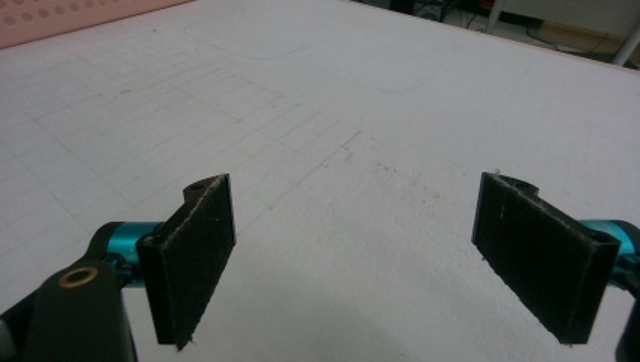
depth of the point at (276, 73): 30 cm
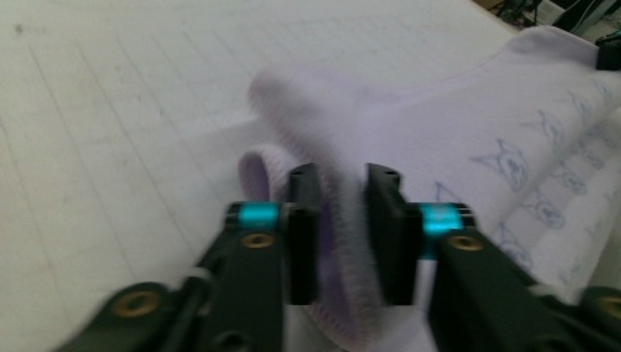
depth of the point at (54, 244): 11 cm
